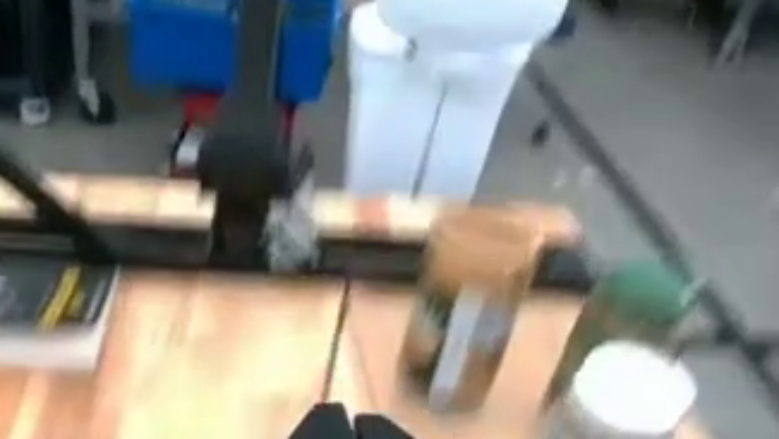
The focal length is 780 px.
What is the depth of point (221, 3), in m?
2.070
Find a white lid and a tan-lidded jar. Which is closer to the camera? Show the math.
White lid: pixel (636, 387), depth ≈ 32.3 cm
Tan-lidded jar: pixel (480, 245), depth ≈ 39.9 cm
Compare the depths: 32.3 < 39.9
Closer to the camera: white lid
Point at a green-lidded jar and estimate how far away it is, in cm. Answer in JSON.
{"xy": [641, 301], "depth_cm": 38.5}
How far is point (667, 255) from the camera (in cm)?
233.5
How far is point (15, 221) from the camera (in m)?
0.813
